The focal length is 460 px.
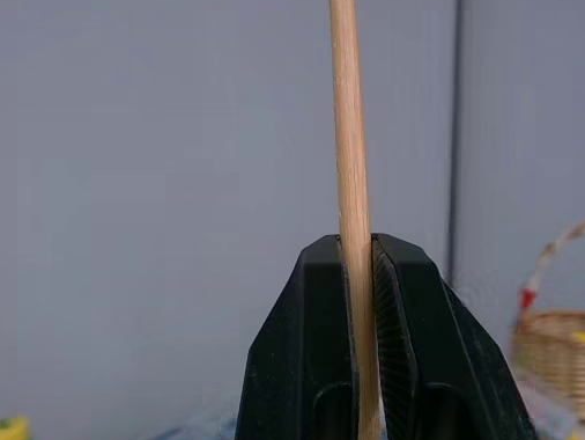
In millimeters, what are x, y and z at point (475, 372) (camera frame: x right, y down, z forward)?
(25, 21, 61)

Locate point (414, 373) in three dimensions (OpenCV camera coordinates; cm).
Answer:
(1.6, 2.0, 6.0)

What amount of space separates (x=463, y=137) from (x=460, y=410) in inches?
36.09

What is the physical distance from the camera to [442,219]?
92.1 centimetres

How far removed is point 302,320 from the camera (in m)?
0.067

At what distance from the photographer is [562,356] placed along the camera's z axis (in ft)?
1.862

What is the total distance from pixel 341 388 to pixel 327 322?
0.010 meters

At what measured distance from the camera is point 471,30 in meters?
0.853

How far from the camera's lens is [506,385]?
6.1cm

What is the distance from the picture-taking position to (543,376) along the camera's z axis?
585 millimetres

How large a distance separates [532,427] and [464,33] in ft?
3.117

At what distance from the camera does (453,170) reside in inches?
35.93

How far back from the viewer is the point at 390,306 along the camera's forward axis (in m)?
0.074

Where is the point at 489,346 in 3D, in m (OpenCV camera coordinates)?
(0.029, 0.018, 0.065)

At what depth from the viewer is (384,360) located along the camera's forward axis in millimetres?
75
